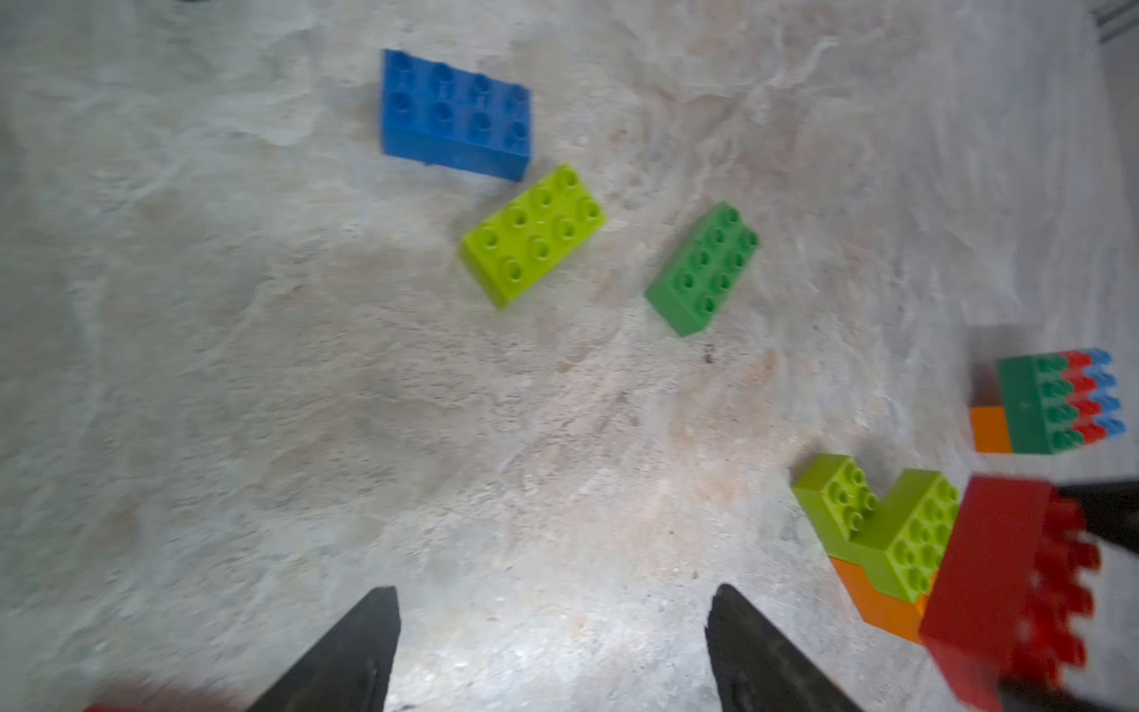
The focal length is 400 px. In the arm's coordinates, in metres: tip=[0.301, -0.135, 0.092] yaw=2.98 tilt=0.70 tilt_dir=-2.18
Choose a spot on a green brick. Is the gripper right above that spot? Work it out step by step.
Green brick: at (702, 269)
Spot straight below the gripper: (489, 528)
Error right in the picture ≈ 0.100 m
Error up in the picture ≈ 0.114 m
Picture right, in the arm's axes = (cos(yaw), sin(yaw)) = (cos(2.98), sin(2.98)) = (-0.987, 0.161)
Picture up, in the arm's axes = (-sin(yaw), cos(yaw)) = (-0.161, -0.987)
Move = error right × picture right + error up × picture up = 0.100 × (-0.987, 0.161) + 0.114 × (-0.161, -0.987) = (-0.117, -0.096) m
Target = tip + move = (0.301, -0.135) + (-0.117, -0.096) = (0.184, -0.231) m
Length of the move = √((-0.117)² + (-0.096)²) = 0.151 m
Lined up (within 0.02 m)? 0.151 ≥ 0.02, so no
